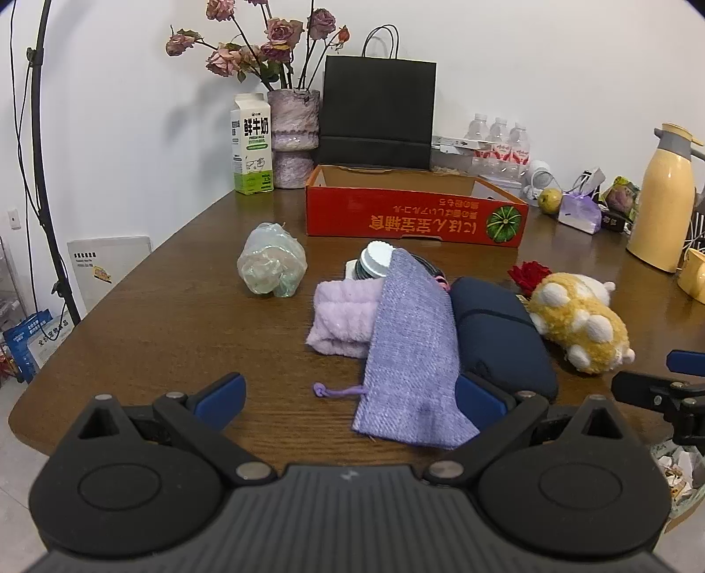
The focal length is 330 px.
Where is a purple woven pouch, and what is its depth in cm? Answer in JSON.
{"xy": [410, 344], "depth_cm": 20.9}
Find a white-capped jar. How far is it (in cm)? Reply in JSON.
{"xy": [377, 260], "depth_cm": 31.3}
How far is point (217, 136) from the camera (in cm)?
77.6
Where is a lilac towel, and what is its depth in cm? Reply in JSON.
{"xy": [339, 313], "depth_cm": 22.6}
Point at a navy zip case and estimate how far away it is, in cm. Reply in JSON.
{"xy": [502, 335], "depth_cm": 20.8}
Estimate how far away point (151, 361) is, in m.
0.218
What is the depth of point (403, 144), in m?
0.696
